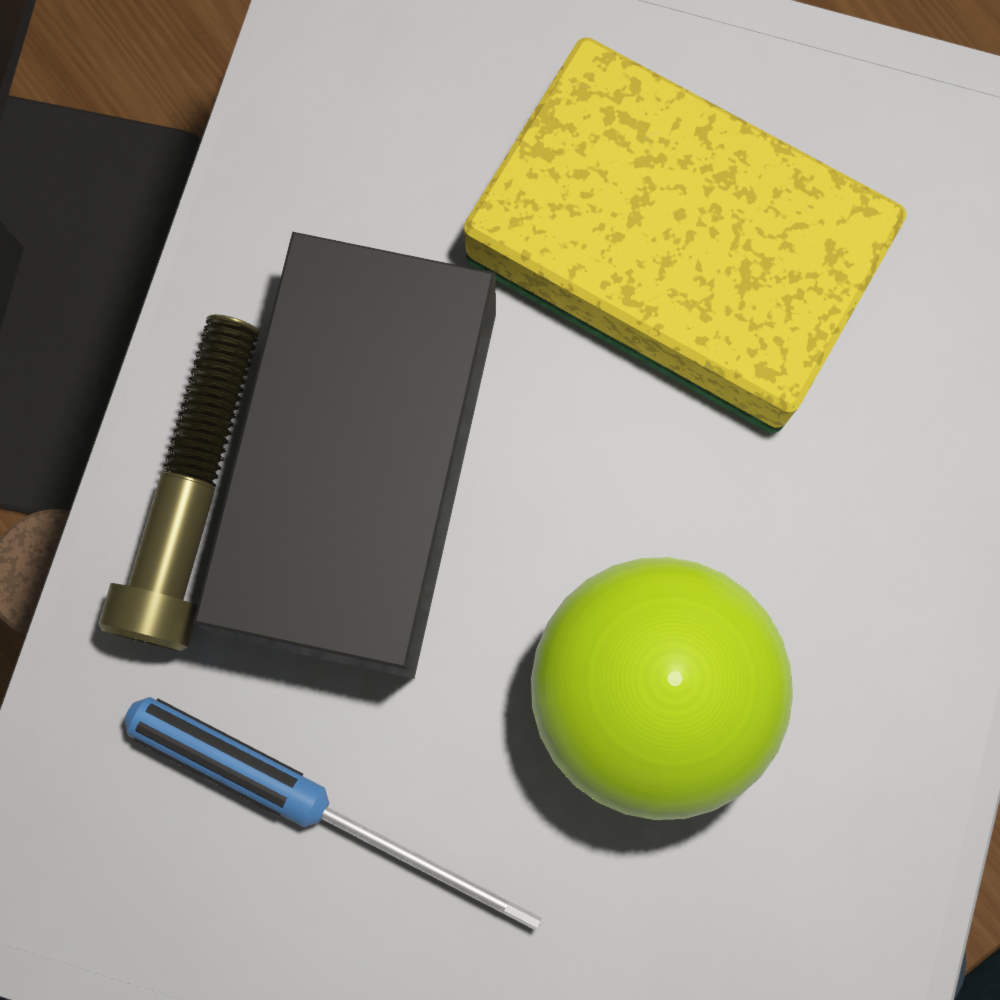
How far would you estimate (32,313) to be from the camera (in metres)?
0.79

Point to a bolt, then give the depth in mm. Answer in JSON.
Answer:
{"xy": [183, 494], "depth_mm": 408}

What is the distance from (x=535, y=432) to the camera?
43.1 centimetres

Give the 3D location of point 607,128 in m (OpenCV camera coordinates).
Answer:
(0.030, -0.104, 0.418)

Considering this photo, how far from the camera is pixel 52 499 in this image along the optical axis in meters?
0.77

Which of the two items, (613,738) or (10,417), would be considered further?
(10,417)

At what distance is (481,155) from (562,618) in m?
0.15

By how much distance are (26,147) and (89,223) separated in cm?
5.6

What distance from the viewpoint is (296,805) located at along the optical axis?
400 mm

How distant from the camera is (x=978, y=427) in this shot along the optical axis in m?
0.43

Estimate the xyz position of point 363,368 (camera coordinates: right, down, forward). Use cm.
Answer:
(-3.6, -3.5, 39.5)

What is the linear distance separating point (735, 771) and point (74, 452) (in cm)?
50.5

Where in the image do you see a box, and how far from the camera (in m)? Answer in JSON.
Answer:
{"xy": [350, 455], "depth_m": 0.391}

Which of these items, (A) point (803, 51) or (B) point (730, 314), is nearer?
(B) point (730, 314)

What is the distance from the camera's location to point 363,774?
413 millimetres

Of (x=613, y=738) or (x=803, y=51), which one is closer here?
(x=613, y=738)

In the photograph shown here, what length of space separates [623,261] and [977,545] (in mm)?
129

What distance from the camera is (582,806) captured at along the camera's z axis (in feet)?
1.35

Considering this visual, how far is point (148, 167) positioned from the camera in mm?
802
